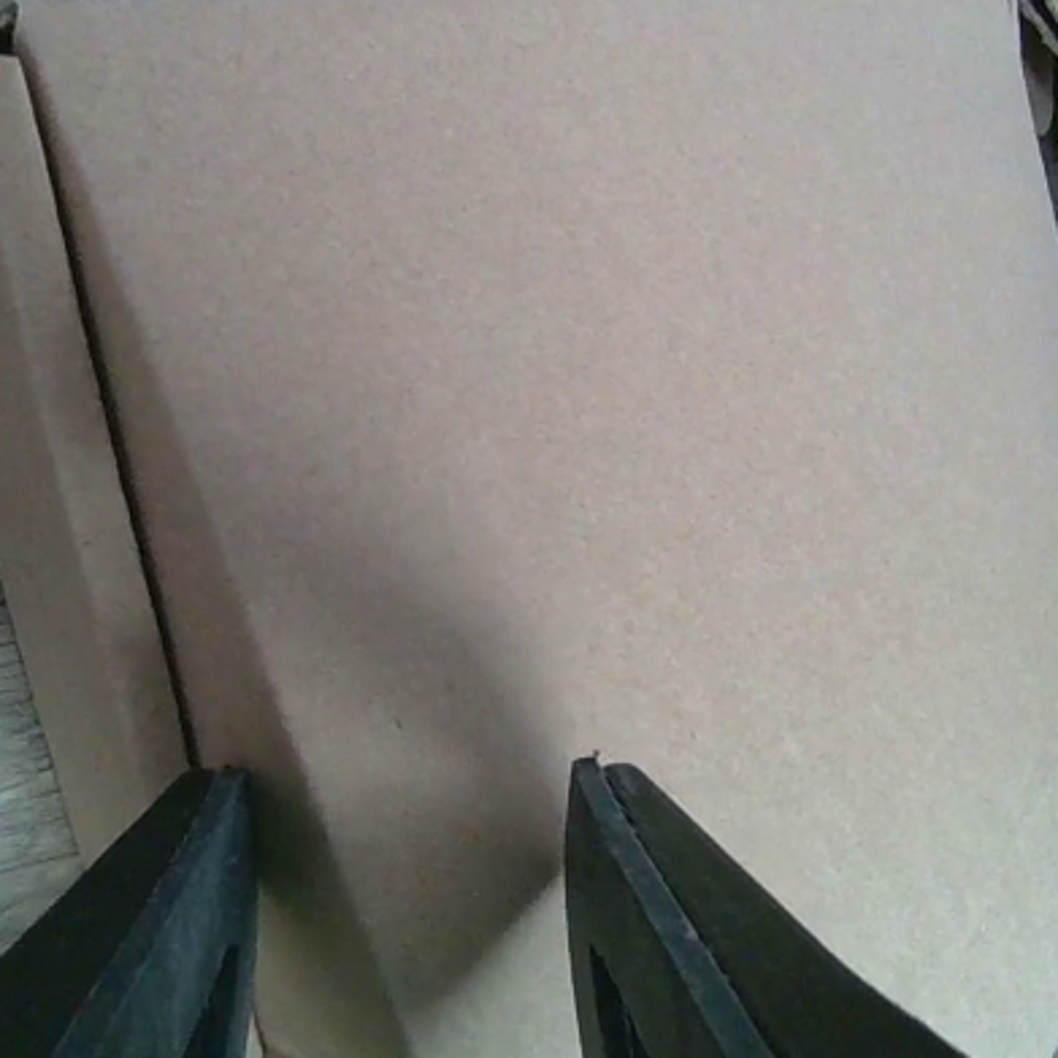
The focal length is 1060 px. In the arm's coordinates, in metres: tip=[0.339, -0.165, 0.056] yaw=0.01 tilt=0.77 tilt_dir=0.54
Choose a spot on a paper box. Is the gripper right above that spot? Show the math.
Paper box: at (585, 353)
Spot straight below the gripper: (412, 828)
Gap right in the picture ≈ 0.028 m
Gap up in the picture ≈ 0.042 m
Picture right, in the arm's axes = (cos(yaw), sin(yaw)) = (cos(0.01), sin(0.01)) = (1.000, 0.010)
Picture up, in the arm's axes = (-sin(yaw), cos(yaw)) = (-0.010, 1.000)
Move = gap right × picture right + gap up × picture up = 0.028 × (1.000, 0.010) + 0.042 × (-0.010, 1.000) = (0.028, 0.042) m
Goal = tip + move = (0.339, -0.165) + (0.028, 0.042) = (0.367, -0.123) m
Distance to move = √(0.028² + 0.042²) = 0.050 m
Lined up (within 0.02 m)? 0.050 ≥ 0.02, so no
